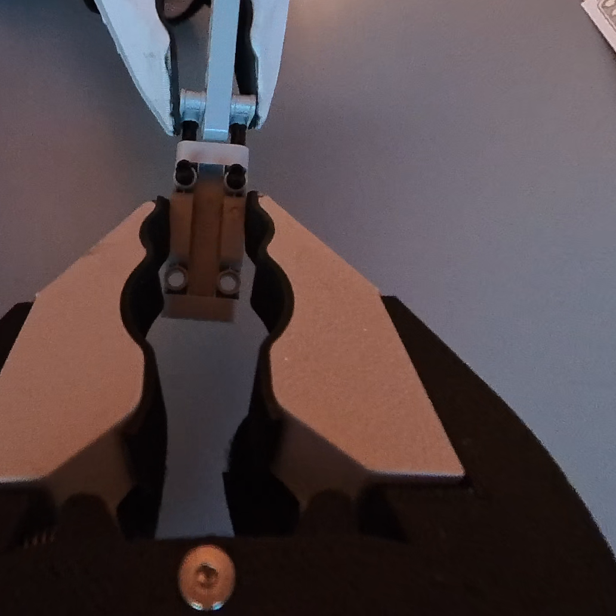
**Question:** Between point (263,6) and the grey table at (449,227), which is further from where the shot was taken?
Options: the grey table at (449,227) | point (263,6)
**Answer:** the grey table at (449,227)

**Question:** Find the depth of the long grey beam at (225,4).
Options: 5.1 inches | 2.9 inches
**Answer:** 5.1 inches

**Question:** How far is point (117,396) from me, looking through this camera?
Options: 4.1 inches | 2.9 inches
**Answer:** 2.9 inches

